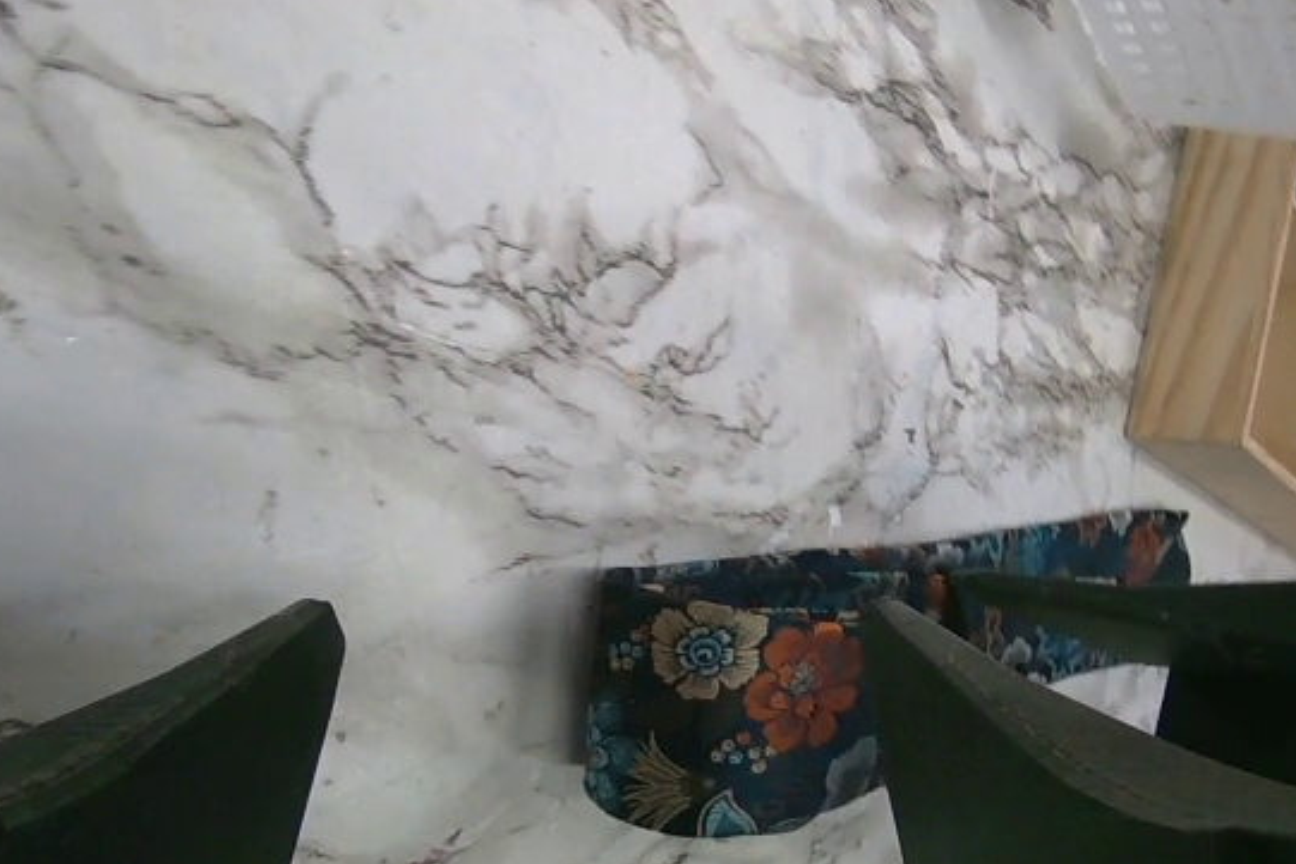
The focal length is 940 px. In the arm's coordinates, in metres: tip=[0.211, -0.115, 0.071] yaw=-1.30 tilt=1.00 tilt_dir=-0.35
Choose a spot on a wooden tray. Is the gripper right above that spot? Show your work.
Wooden tray: at (1239, 388)
Spot straight below the gripper: (407, 565)
Gap right in the picture ≈ 0.370 m
Gap up in the picture ≈ 0.038 m
Picture right, in the arm's axes = (cos(yaw), sin(yaw)) = (cos(-1.30), sin(-1.30)) = (0.267, -0.964)
Picture up, in the arm's axes = (-sin(yaw), cos(yaw)) = (0.964, 0.267)
Move = gap right · picture right + gap up · picture up = 0.370 · (0.267, -0.964) + 0.038 · (0.964, 0.267) = (0.135, -0.347) m
Target = tip + move = (0.211, -0.115) + (0.135, -0.347) = (0.346, -0.462) m
Length of the move = √(0.135² + (-0.347)²) = 0.372 m
Lined up (within 0.02 m)? 0.372 ≥ 0.02, so no
